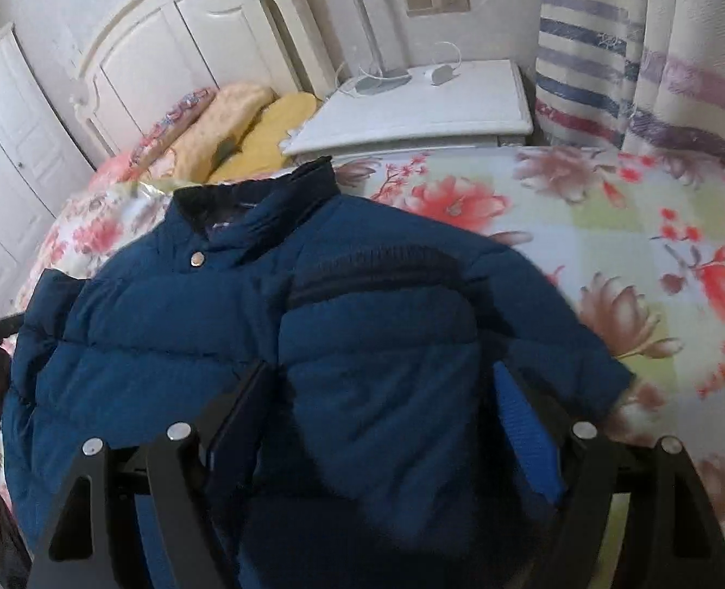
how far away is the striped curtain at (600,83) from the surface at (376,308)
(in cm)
61.5 centimeters
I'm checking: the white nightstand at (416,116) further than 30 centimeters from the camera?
Yes
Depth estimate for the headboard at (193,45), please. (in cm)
82.2 centimeters
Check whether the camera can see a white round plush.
No
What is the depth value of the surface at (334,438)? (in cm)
10.0 centimeters
